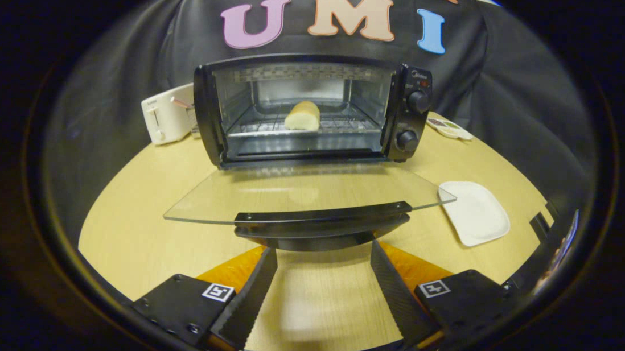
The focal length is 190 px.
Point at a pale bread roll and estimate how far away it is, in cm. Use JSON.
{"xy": [304, 116], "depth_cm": 24.3}
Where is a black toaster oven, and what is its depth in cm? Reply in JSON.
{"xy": [387, 128], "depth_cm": 27.7}
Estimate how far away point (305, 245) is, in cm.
12.0
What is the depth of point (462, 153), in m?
0.408
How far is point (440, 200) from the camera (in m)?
0.258
